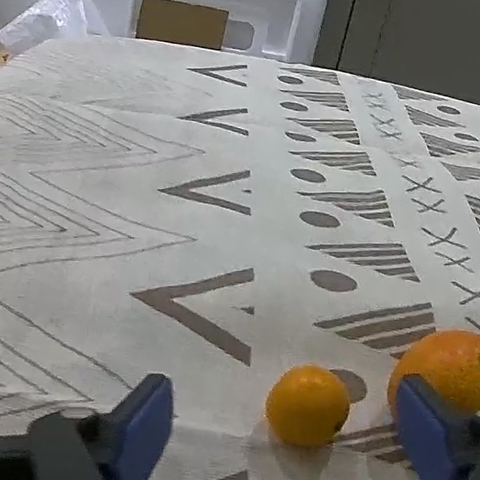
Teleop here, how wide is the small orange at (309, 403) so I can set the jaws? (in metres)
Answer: 0.025 m
